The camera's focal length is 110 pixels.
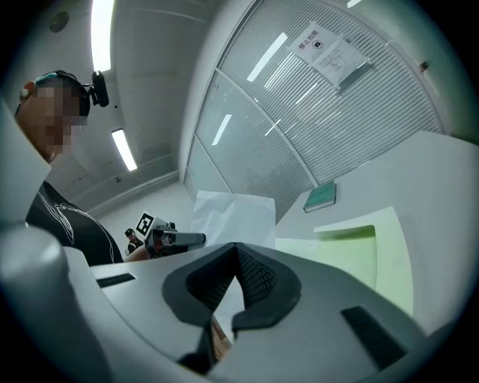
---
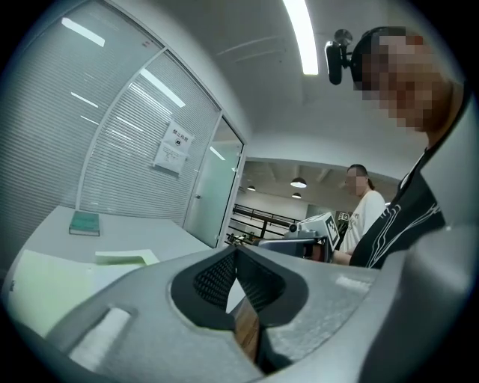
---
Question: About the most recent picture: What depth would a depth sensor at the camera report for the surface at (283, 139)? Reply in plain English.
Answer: Close to 2192 millimetres.

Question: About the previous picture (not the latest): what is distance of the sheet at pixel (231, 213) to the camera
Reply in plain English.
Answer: About 260 millimetres from the camera.

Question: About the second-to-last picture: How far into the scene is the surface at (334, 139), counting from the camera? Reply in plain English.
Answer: The surface at (334, 139) sits about 601 millimetres away.

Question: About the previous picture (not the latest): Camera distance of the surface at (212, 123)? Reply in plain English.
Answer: It's roughly 1416 millimetres from the lens.

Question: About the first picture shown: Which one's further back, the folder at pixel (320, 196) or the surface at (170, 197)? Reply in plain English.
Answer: The surface at (170, 197) sits farther back.

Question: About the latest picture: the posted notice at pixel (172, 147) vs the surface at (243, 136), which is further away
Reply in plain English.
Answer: It would be the surface at (243, 136).

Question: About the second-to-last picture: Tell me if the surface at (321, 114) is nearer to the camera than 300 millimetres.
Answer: No.

